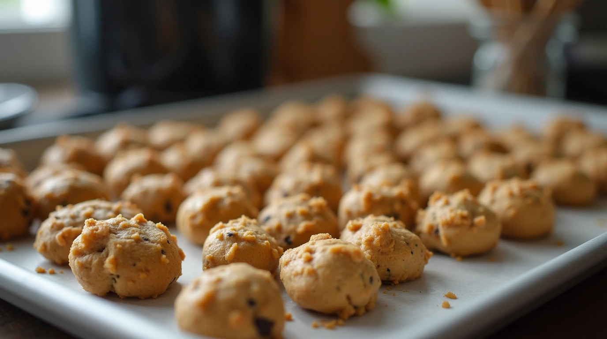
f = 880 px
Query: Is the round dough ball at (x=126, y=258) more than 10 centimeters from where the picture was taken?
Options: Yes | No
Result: Yes
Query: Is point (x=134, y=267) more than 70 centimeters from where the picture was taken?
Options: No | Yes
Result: No
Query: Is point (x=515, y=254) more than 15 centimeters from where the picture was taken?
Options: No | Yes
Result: Yes
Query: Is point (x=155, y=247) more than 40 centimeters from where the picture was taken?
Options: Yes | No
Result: No
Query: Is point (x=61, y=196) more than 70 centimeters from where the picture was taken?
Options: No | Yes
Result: No
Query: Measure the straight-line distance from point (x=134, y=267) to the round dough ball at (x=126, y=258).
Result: 5 millimeters
